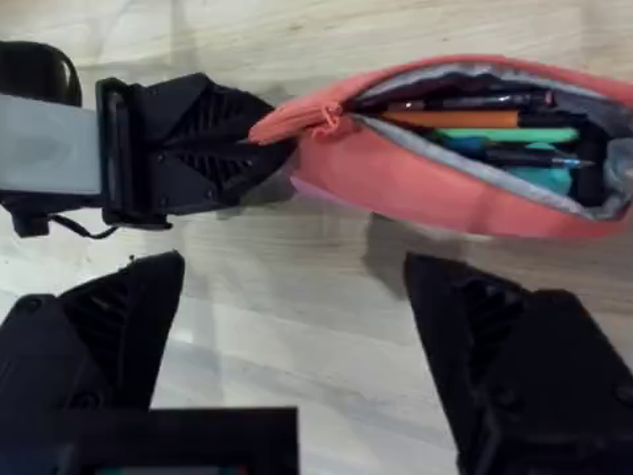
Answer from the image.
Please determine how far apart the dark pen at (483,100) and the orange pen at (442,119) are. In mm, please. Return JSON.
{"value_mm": 24}
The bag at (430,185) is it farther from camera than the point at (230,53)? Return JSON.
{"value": false}
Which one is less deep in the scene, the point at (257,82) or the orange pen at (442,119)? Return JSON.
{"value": "orange pen at (442,119)"}
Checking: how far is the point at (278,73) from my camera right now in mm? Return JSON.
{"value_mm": 393}
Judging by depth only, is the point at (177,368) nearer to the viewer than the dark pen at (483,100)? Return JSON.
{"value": false}
